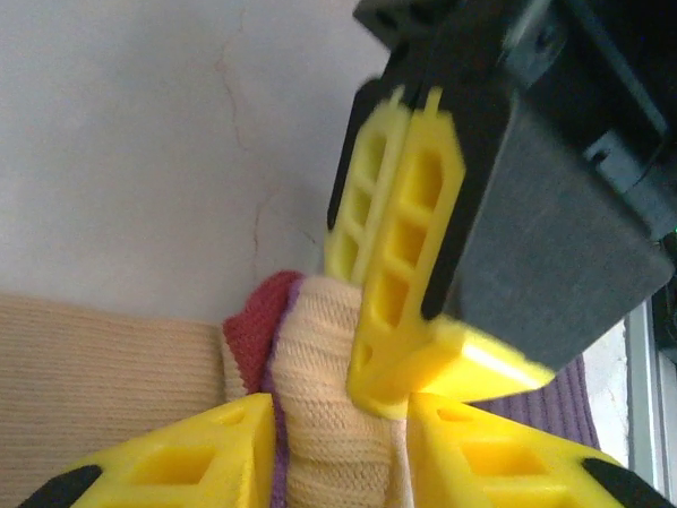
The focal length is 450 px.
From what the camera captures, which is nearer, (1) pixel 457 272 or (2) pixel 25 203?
(1) pixel 457 272

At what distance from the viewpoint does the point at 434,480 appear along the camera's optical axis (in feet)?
0.228

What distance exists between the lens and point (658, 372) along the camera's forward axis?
0.273 metres

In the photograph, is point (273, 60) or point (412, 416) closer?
point (412, 416)

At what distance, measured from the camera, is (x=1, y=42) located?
0.102 metres

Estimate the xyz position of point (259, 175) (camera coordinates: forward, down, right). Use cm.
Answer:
(13.5, -2.4, -2.4)

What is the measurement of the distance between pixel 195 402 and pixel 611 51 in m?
0.107

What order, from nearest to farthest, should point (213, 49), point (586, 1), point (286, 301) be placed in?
point (586, 1), point (286, 301), point (213, 49)

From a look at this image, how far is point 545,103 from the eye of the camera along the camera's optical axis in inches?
2.86

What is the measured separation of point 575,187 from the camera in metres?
0.069

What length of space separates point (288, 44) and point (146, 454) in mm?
141

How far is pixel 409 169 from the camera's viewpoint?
0.269 feet

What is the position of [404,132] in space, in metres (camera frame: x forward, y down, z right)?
(0.086, -0.023, 0.013)

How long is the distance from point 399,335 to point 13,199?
0.087 metres

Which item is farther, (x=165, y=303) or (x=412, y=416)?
(x=165, y=303)

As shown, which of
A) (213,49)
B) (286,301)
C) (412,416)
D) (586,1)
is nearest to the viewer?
(586,1)

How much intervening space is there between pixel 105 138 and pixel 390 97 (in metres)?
0.072

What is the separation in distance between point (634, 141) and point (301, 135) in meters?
0.099

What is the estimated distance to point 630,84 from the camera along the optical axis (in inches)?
2.86

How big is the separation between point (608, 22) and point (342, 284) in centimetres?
6.4

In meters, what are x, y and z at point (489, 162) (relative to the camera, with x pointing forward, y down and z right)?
(0.064, -0.013, 0.022)

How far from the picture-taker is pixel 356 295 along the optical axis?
94mm

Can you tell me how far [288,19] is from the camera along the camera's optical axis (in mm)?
163
